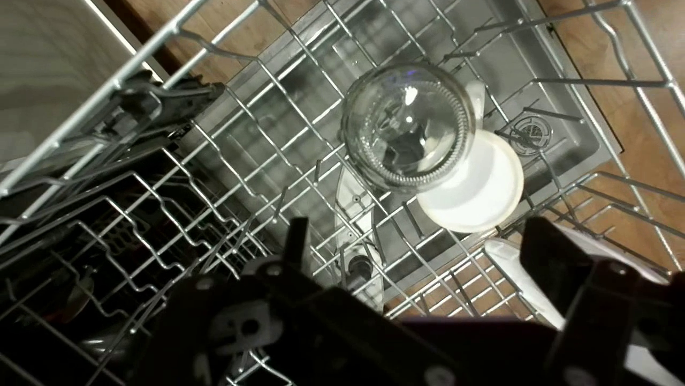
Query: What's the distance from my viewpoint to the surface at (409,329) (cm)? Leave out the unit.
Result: 9.0
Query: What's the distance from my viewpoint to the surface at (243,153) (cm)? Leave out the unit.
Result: 40.5
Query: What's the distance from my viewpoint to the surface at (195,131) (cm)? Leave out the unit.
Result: 40.4
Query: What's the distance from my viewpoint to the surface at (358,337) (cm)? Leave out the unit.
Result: 8.2
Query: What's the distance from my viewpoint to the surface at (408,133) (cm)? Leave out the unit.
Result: 25.2
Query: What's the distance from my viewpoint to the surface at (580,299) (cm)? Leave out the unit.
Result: 9.4
